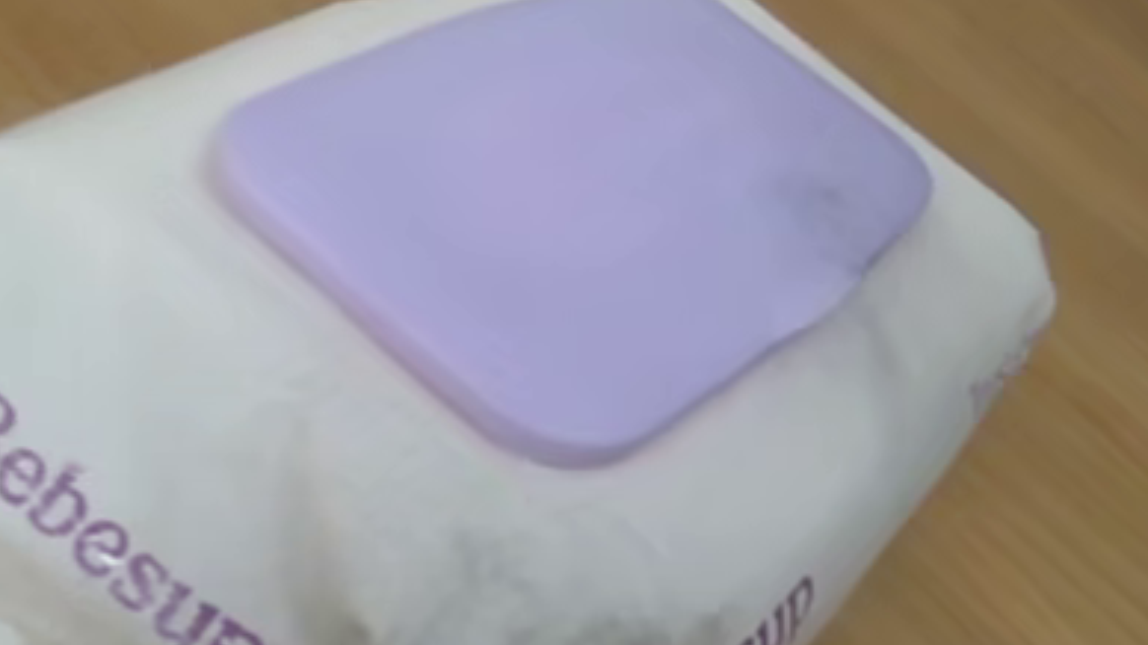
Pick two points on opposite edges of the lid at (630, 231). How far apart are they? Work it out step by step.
True size ≈ 6.8 cm
Edge pixels: (410, 33), (767, 354)
Size in the image = sqrt((767 - 410)^2 + (354 - 33)^2) = 480 px
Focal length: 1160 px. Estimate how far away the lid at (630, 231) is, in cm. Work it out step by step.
Distance = focal length * true size / size in the image = 1160 * 6.8 / 480 = 16.4 cm
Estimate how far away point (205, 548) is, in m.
0.115
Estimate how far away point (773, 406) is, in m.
0.149
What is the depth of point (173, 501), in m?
0.115
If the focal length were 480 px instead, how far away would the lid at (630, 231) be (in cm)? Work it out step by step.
Distance = focal length * true size / size in the image = 480 * 6.8 / 480 = 6.8 cm
